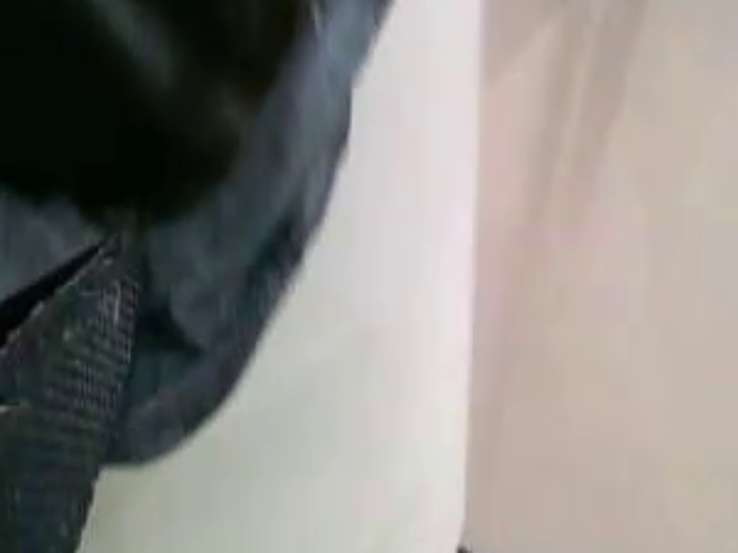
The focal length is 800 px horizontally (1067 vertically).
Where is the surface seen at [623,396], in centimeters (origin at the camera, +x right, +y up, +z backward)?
(16.0, -5.7, -50.1)

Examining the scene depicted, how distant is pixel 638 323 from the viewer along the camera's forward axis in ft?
1.60

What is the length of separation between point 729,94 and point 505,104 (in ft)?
0.42

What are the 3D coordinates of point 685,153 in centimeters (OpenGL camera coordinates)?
(18.4, 5.4, -46.0)

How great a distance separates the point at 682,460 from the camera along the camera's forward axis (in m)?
0.50

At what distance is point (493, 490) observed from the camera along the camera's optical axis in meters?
0.54

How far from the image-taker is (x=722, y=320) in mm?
474

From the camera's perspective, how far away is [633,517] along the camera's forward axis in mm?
517

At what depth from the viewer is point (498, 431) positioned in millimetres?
531

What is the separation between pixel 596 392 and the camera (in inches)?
19.93

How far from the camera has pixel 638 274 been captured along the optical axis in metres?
0.48

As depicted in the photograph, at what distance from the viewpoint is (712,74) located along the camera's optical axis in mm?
447

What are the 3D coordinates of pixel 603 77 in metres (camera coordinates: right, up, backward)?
(0.138, 0.088, -0.465)
